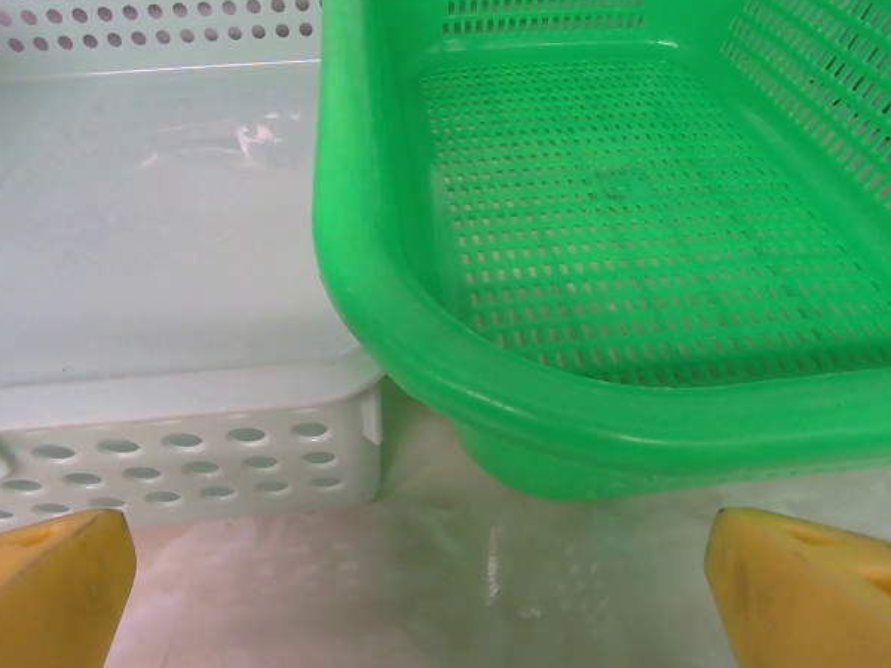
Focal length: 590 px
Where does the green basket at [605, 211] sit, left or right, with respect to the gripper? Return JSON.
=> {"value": "right"}
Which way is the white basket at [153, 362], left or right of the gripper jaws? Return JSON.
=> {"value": "left"}
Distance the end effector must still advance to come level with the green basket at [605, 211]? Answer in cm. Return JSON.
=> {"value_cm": 20}
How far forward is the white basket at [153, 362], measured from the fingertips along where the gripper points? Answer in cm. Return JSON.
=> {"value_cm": 12}
